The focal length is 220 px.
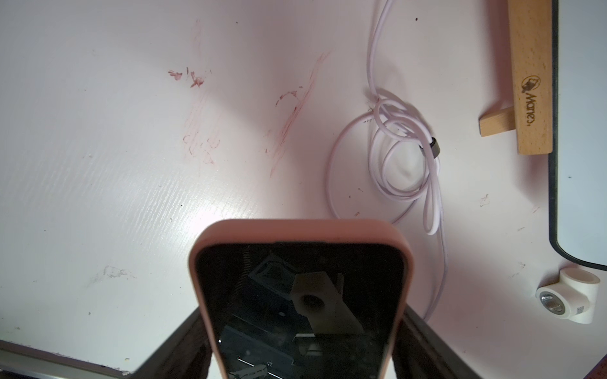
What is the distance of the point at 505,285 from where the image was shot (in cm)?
31.2

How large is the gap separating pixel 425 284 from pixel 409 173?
0.15 metres

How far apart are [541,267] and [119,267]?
52.6 cm

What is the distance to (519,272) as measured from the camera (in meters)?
0.31

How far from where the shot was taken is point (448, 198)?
0.25m

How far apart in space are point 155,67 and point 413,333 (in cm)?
22.0

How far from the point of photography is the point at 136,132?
175mm

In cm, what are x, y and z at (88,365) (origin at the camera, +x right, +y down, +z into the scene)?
(-22.2, 17.0, 22.3)

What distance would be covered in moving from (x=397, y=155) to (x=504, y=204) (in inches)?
6.50

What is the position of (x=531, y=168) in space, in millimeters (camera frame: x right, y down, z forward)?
(273, -23, 262)

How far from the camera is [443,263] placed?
278 millimetres

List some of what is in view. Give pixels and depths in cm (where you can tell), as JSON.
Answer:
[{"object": "wooden stand", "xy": [531, 79], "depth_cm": 16.8}, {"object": "charging cable", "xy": [400, 152]}, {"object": "phone", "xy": [301, 297]}]

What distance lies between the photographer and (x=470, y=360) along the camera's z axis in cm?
34.3

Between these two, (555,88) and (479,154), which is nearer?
(555,88)

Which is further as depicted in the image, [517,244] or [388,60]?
[517,244]

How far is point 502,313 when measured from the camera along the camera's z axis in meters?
0.33

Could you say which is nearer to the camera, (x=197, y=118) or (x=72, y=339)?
(x=197, y=118)

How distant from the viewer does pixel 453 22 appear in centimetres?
19.8
